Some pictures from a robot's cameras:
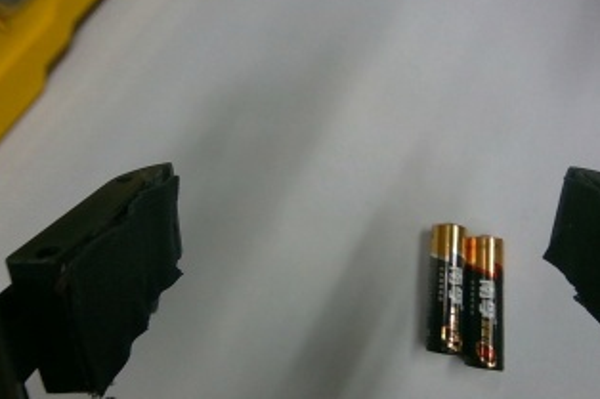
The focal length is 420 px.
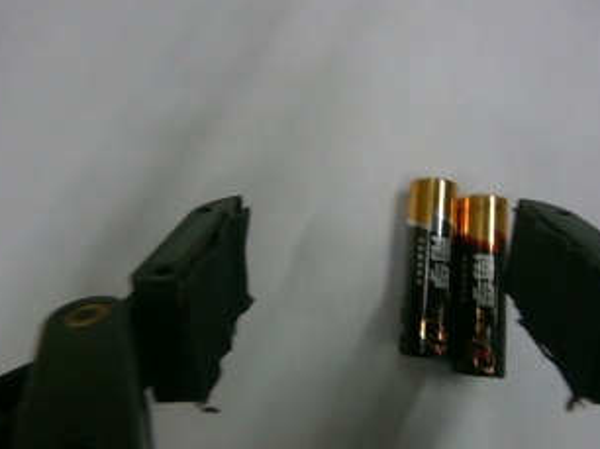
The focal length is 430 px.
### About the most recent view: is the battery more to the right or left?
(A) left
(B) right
(B)

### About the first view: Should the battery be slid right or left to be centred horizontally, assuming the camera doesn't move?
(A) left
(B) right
(A)

